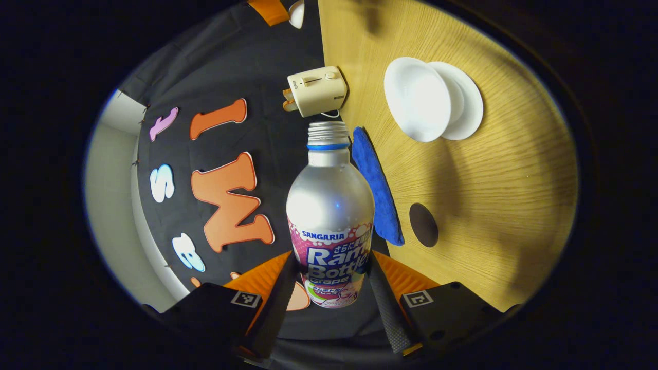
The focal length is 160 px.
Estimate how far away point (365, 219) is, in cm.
9.3
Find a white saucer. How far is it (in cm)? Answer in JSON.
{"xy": [462, 132], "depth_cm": 10.0}
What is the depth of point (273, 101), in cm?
52.3
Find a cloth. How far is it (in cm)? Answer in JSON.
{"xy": [387, 224], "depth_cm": 39.6}
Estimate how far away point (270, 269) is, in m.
0.101
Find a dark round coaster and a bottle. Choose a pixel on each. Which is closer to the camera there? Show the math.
Dark round coaster: at (423, 224), depth ≈ 24.9 cm
Bottle: at (330, 204), depth ≈ 8.6 cm
Compare the depths: 8.6 < 24.9
Answer: bottle
